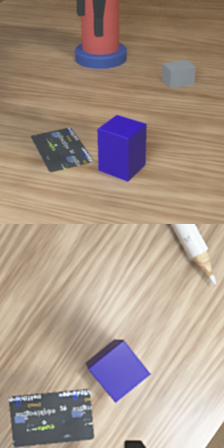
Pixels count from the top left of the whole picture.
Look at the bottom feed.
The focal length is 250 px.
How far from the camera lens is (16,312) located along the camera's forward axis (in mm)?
257

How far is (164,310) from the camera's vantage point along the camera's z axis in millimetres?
279

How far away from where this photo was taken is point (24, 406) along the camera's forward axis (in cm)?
25.7

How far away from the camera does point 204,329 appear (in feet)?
0.936

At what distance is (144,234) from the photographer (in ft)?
0.907
